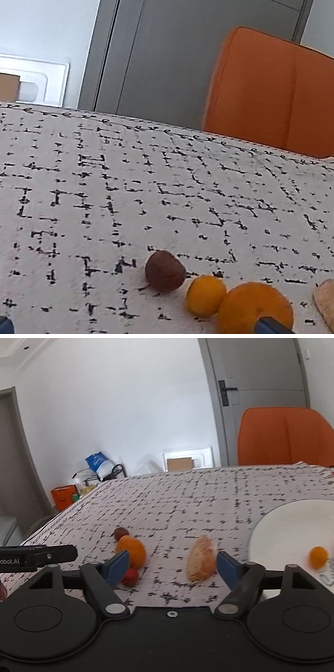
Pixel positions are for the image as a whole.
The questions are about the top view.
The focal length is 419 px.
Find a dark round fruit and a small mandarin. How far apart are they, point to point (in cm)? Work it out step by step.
Dark round fruit: pixel (164, 272), depth ~ 24.8 cm
Small mandarin: pixel (205, 296), depth ~ 23.5 cm
Gap in the image plane ~ 2.6 cm
Depth gap = 24.8 - 23.5 = 1.3 cm
Straight-line distance = sqrt(gap in the image plane**2 + depth gap**2) = sqrt(2.6**2 + 1.3**2) = 2.9 cm
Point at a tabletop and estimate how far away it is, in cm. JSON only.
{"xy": [37, 207], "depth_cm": 29.4}
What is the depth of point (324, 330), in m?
0.26
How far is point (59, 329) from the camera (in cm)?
21.0
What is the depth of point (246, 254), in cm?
31.3
